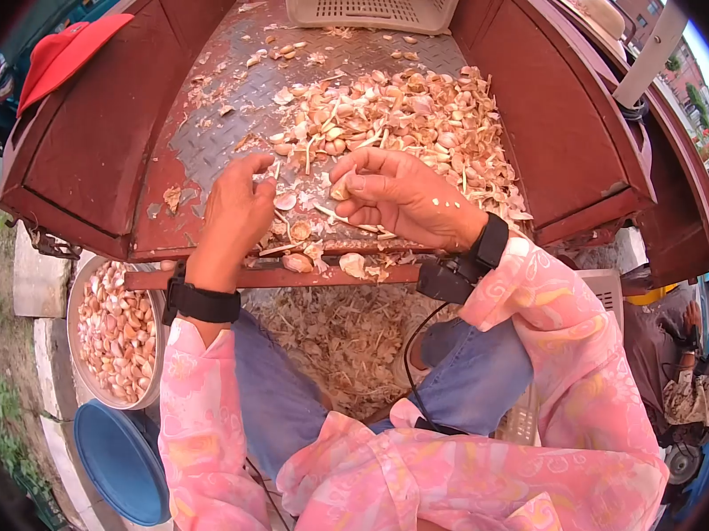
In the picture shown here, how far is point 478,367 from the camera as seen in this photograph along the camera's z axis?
0.320m

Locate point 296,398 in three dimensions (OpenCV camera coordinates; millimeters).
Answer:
(-87, 201, 371)

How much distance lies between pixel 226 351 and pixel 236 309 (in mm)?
40

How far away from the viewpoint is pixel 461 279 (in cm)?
24.3

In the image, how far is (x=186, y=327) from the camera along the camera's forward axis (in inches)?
7.34

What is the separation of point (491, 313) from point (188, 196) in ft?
1.346

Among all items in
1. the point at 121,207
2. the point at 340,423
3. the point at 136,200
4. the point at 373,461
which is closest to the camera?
the point at 373,461

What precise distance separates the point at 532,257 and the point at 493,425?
0.901ft

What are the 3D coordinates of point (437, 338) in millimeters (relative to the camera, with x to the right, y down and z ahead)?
(164, 143, 511)

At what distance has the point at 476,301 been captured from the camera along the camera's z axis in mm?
240

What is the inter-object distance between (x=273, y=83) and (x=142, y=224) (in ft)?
1.073

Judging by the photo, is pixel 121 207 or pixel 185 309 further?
pixel 121 207

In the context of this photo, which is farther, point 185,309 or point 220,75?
point 220,75

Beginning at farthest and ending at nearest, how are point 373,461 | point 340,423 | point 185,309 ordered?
point 340,423 → point 373,461 → point 185,309

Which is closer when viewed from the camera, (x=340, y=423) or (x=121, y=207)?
(x=121, y=207)

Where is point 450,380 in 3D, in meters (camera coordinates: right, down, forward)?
(0.136, 0.162, 0.345)

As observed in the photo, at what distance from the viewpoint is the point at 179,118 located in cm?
35.8

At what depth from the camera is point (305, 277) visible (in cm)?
33.1

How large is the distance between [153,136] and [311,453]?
572mm

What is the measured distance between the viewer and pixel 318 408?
39.7 centimetres

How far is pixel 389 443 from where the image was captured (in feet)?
0.869

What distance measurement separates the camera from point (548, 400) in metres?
0.216

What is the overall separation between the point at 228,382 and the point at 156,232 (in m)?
0.242
